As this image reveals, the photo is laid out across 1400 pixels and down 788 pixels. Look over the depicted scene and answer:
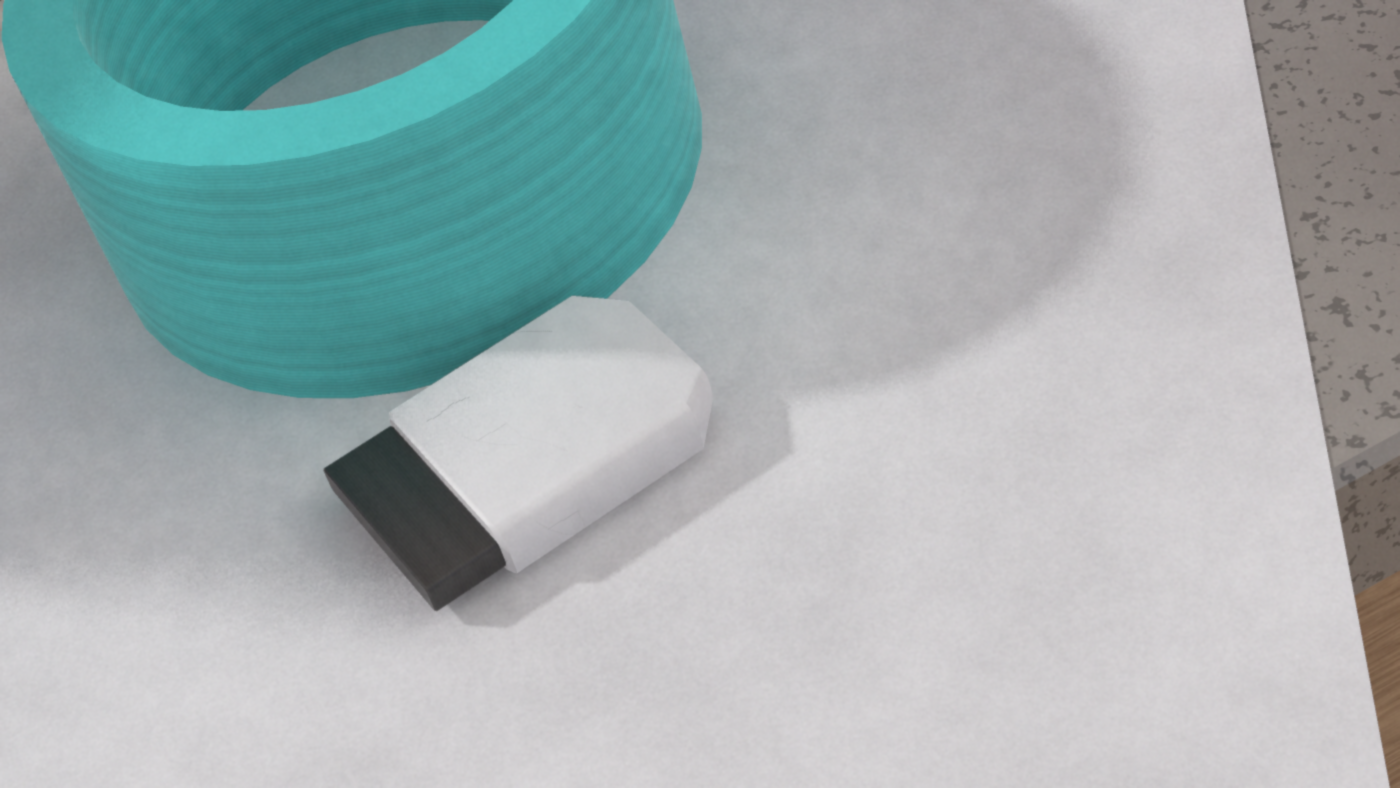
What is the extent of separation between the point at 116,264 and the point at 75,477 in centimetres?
3.3

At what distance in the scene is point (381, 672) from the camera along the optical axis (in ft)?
1.083

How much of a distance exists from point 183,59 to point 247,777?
0.440 feet

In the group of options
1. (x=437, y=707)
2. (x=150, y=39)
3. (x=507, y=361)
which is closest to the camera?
(x=437, y=707)

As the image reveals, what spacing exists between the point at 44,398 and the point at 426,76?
0.089 metres

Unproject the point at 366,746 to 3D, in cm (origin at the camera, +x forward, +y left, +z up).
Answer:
(32.2, 4.4, -4.6)

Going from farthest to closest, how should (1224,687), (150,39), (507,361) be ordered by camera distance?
(150,39)
(507,361)
(1224,687)

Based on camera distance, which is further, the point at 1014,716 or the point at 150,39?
the point at 150,39

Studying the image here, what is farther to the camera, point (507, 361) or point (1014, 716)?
point (507, 361)

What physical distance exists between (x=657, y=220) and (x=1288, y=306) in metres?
0.095

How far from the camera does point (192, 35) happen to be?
40.2cm

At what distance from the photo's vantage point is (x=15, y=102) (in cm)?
43.1

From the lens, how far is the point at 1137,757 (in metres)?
0.299

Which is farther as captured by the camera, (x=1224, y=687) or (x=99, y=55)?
(x=99, y=55)

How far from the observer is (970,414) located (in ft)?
1.118

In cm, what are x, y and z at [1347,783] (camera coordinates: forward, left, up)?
(29.1, -7.7, -4.6)

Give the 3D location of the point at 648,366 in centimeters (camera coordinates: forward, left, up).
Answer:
(34.5, 0.7, 0.4)

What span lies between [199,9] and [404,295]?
0.081 metres

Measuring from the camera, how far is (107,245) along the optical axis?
368mm

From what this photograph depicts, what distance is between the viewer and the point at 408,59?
0.418 m

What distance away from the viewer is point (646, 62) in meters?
0.360

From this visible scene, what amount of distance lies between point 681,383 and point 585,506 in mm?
22

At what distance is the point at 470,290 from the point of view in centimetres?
35.4
